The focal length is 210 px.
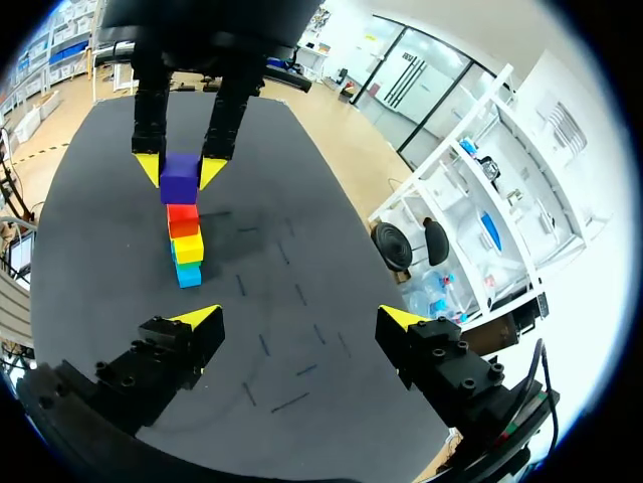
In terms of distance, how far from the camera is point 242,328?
0.820 ft

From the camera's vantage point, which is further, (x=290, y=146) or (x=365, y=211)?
(x=365, y=211)

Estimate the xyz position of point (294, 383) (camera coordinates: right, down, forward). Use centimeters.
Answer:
(-1.8, 20.1, 23.4)

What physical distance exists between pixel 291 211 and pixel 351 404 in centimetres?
35.1

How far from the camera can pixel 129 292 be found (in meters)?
0.197

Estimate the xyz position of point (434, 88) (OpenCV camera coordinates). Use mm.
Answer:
(1752, -2028, 2023)

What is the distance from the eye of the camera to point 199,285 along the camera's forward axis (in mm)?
253

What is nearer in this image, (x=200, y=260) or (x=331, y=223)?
(x=200, y=260)

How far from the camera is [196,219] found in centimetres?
18.2

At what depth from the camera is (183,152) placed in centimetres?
35.6

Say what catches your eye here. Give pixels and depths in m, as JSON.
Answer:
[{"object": "purple cube", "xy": [180, 177], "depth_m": 0.133}]

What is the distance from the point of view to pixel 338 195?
0.484 metres

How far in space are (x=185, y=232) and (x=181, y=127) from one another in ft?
1.207

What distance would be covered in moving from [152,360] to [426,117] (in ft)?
10.869

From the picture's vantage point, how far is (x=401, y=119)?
2702 mm

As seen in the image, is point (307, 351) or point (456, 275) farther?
point (456, 275)

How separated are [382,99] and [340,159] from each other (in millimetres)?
1842

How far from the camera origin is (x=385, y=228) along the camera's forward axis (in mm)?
1168
